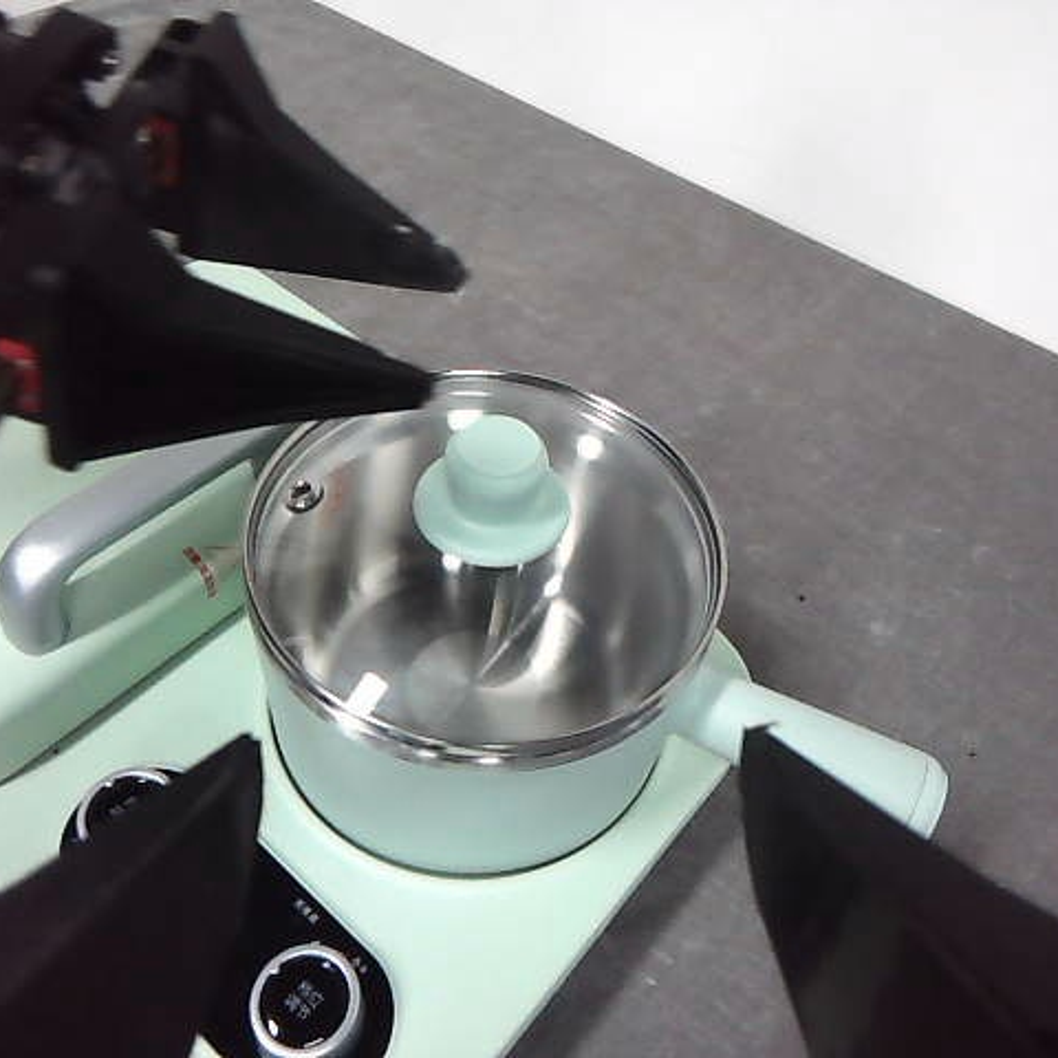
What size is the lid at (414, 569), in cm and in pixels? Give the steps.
Real span: about 15.1 cm
Edge pixels: (247, 569), (721, 569)
Span in pixels = 721 - 247 = 474 px
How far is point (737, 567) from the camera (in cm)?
51.3
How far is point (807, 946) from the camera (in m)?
0.101
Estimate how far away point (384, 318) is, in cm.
62.5
